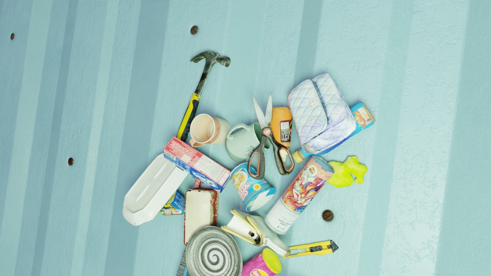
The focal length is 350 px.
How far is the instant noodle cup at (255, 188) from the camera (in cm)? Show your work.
Edges: (231, 171), (267, 202)
Real size across the view ≈ 13.1 cm
Size in pixels = √((267 − 231)² + (202 − 171)²) = 48 px
Distance = focal length × real size / size in pixels = 350 × 13.1 / 48 = 95.5 cm
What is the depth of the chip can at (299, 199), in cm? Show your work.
Edges: (326, 161), (272, 230)
Real size across the view ≈ 22.4 cm
Size in pixels = √((326 − 272)² + (230 − 161)²) = 88 px
Distance = focal length × real size / size in pixels = 350 × 22.4 / 88 = 89.1 cm
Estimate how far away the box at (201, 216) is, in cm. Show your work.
Edges: (188, 189), (187, 244)
Real size across the view ≈ 16.0 cm
Size in pixels = √((188 − 187)² + (244 − 189)²) = 55 px
Distance = focal length × real size / size in pixels = 350 × 16.0 / 55 = 101.8 cm
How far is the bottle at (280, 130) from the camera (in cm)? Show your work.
Edges: (286, 106), (283, 146)
Real size across the view ≈ 10.7 cm
Size in pixels = √((286 − 283)² + (146 − 106)²) = 40 px
Distance = focal length × real size / size in pixels = 350 × 10.7 / 40 = 93.6 cm
